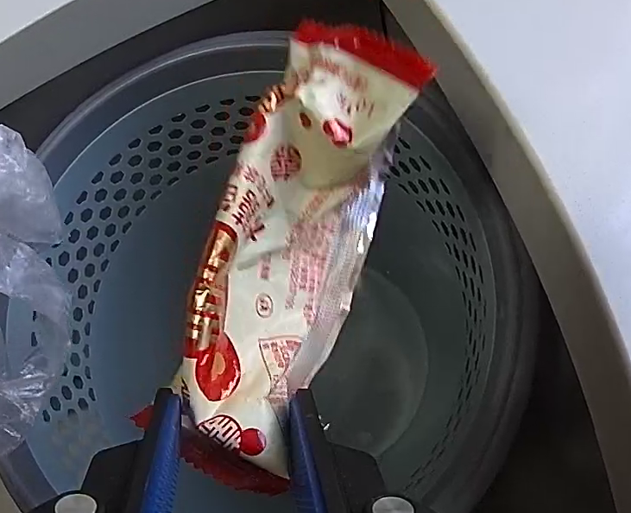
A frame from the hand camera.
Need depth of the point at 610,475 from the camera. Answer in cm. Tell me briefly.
The range from the camera to the point at 610,475 is 12.6 centimeters.
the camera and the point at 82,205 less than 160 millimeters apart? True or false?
false
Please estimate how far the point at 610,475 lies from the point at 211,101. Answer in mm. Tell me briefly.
A string stretched from the point at 610,475 to the point at 211,101 would measure 252 millimeters.
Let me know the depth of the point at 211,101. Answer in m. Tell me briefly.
The range from the camera to the point at 211,101 is 0.276 meters.
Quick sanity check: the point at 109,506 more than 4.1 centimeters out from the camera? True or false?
true
